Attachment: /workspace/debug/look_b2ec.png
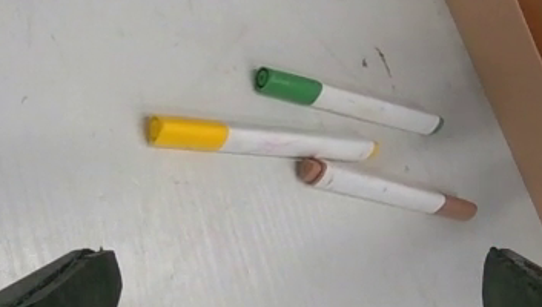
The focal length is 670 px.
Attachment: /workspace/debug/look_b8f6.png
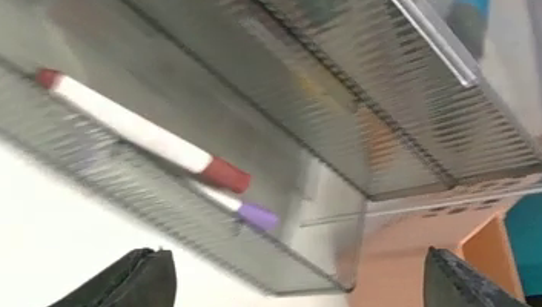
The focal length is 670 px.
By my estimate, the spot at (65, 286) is 29 cm from the camera.
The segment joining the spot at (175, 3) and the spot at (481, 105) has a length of 13 cm.
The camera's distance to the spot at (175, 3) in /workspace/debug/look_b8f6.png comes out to 26 cm.
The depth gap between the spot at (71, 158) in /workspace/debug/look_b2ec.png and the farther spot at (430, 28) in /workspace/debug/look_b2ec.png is 16 cm.
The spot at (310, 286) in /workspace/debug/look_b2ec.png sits 30 cm from the camera.
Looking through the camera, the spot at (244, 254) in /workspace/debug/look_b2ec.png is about 28 cm away.
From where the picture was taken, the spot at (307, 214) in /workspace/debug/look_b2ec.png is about 31 cm away.
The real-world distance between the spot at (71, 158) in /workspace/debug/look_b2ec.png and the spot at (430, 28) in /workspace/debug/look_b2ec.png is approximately 24 cm.
